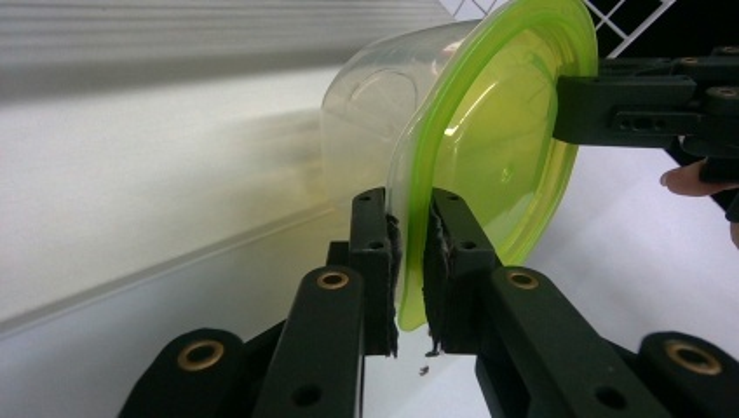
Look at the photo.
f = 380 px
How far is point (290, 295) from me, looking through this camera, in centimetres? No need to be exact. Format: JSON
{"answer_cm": 16}

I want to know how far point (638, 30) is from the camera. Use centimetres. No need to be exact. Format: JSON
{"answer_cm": 25}

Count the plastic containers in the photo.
One container

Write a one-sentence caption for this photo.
Black gripper jaws hold the rim of a clear plastic container with a bright green lid.

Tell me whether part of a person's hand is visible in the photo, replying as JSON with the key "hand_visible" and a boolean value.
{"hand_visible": true}

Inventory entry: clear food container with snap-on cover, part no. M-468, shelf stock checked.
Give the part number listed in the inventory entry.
M-468

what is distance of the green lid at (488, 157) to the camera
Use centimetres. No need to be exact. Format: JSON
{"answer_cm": 12}

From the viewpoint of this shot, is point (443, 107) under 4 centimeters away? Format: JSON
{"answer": false}

